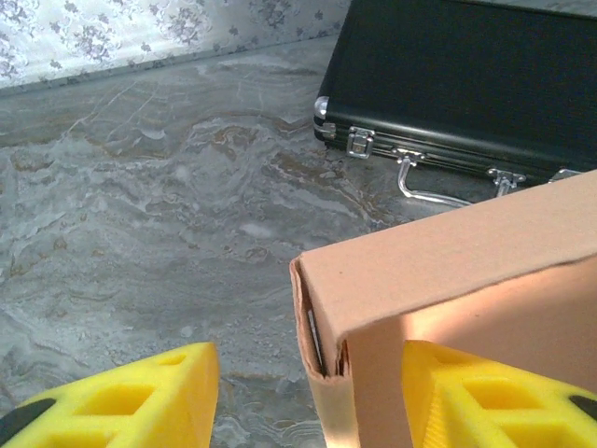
* **fingertip-nearest of the black case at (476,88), the box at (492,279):** box
